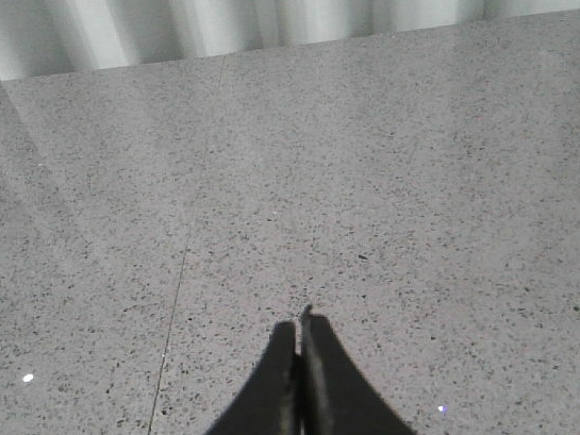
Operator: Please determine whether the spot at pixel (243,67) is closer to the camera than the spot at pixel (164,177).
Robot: No.
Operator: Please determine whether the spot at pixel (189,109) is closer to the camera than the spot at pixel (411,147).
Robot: No.
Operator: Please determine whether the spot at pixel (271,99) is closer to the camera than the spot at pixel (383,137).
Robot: No.
